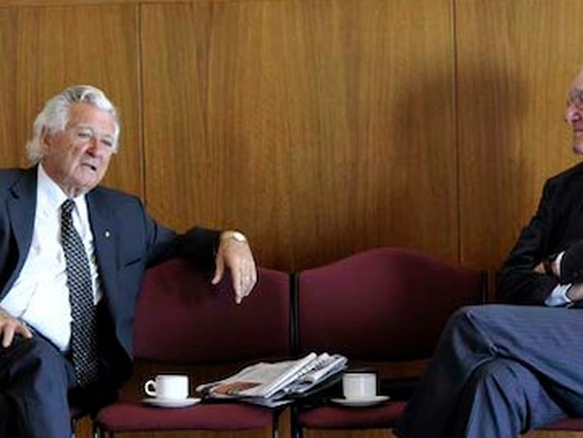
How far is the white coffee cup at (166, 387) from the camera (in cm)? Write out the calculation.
Edge pixels: (143, 387), (190, 387)
Physical span ≈ 13.8 cm
Span in the image = 190 - 143 = 47 px
Focal length ≈ 1460 px
Depth = focal length · physical span / span in the image = 1460 · 13.8 / 47 = 428.7 cm
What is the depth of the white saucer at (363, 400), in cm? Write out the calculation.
Edge pixels: (329, 400), (389, 398)
Physical span ≈ 17.7 cm
Span in the image = √((389 - 329)² + (400 - 398)²) = 60 px
Depth = focal length · physical span / span in the image = 1460 · 17.7 / 60 = 430.7 cm
